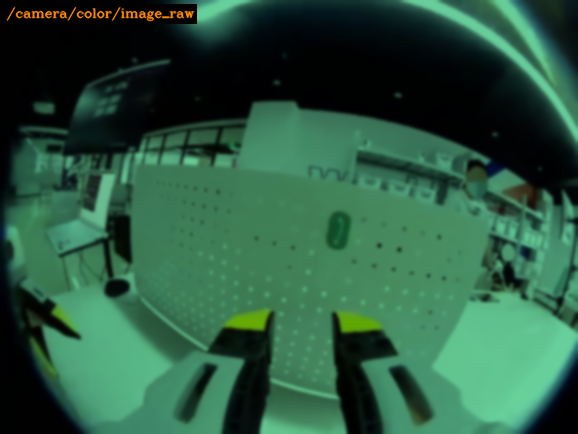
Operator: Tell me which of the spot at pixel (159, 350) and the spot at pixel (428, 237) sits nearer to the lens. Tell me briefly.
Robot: The closer one is the spot at pixel (428, 237).
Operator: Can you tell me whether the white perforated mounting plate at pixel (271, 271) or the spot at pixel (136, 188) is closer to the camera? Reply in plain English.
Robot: The white perforated mounting plate at pixel (271, 271), by the look of it.
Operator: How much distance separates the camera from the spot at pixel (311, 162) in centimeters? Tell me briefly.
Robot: The camera is 252.7 cm from the spot at pixel (311, 162).
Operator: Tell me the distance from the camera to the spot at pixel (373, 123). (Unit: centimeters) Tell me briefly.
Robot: 231.8 cm or so.
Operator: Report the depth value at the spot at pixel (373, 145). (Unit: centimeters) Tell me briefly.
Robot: It's roughly 233.2 cm from the lens.
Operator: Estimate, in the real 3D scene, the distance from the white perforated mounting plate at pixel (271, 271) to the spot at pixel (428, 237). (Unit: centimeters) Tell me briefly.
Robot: Approximately 20.6 cm.
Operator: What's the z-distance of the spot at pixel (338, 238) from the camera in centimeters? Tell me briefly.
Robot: The camera is 22.0 cm from the spot at pixel (338, 238).
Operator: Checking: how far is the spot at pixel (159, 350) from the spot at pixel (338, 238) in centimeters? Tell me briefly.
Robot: Straight line: 41.6 cm.
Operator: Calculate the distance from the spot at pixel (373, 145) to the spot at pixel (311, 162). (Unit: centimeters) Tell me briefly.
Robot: They're about 89.5 cm apart.
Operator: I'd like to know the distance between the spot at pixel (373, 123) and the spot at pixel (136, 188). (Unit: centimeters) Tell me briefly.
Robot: About 278.8 cm apart.
